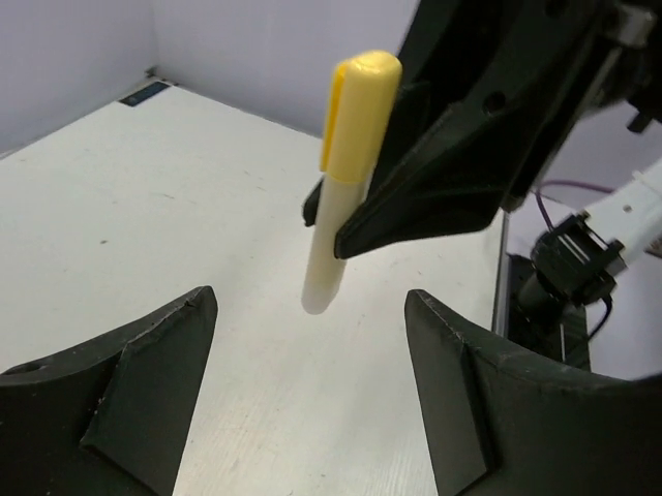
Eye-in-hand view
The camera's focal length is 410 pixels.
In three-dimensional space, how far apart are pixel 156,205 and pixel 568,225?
About 0.510 m.
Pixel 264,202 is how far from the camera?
About 0.597 m.
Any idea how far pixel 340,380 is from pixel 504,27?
About 0.355 m.
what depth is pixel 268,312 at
About 0.469 m.
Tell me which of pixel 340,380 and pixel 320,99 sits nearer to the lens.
Pixel 340,380.
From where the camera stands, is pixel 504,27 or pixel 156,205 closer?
Pixel 504,27.
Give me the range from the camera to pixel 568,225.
About 0.439 m.
